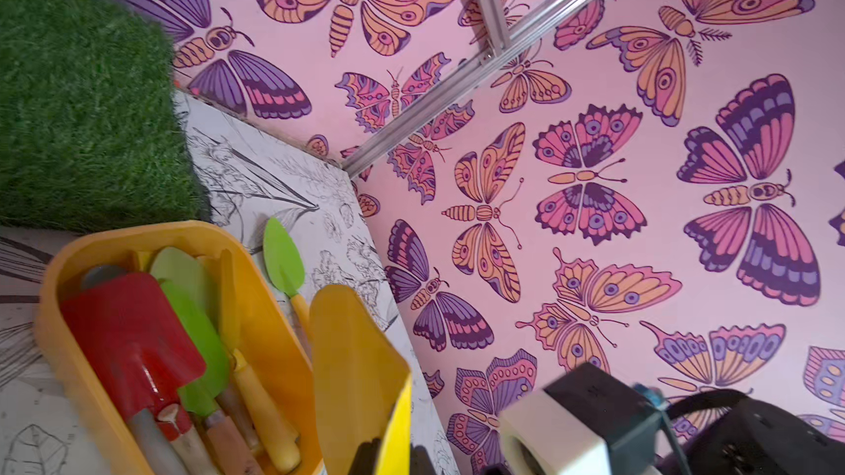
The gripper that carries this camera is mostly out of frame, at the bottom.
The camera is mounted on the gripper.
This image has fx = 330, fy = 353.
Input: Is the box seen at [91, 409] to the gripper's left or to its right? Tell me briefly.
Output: Confirmed: left.
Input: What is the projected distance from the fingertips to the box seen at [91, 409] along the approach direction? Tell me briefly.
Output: 8.6 centimetres in the pointing direction.
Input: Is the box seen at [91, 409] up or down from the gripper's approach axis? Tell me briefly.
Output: It's down.
